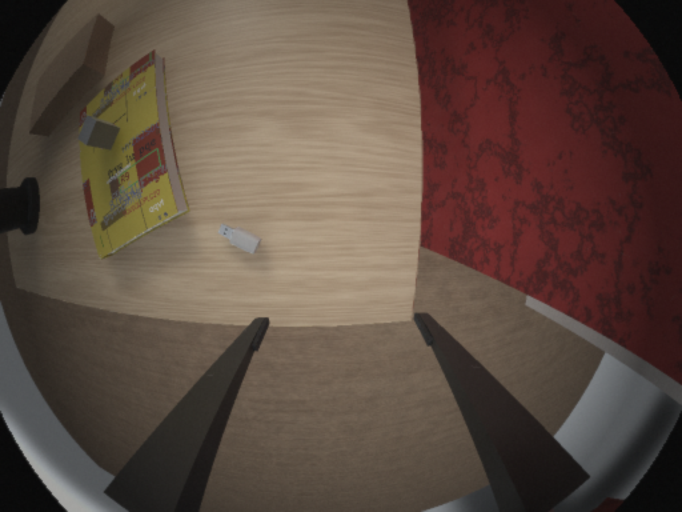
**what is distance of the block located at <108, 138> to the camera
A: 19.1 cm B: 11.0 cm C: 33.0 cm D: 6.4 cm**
B: 11.0 cm

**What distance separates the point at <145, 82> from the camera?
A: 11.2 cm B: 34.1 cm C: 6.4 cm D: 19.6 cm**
A: 11.2 cm

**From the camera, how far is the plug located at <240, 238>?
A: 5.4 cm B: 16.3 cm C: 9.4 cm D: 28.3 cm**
B: 16.3 cm

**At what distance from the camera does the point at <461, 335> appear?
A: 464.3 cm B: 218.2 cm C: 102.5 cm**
C: 102.5 cm

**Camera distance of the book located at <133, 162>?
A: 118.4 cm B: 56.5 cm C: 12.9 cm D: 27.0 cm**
C: 12.9 cm

